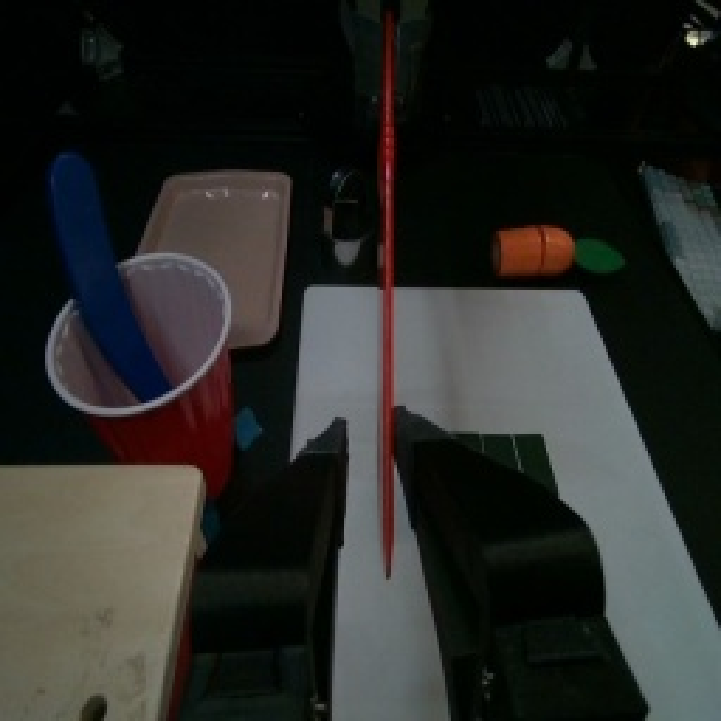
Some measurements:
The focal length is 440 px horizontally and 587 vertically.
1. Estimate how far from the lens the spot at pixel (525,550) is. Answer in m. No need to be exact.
About 0.07 m.
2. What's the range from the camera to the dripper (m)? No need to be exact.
No dripper in this image.
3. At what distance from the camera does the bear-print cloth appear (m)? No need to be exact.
No bear-print cloth visible.
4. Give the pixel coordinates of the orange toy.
(530,252)
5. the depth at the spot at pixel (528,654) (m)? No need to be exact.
About 0.07 m.
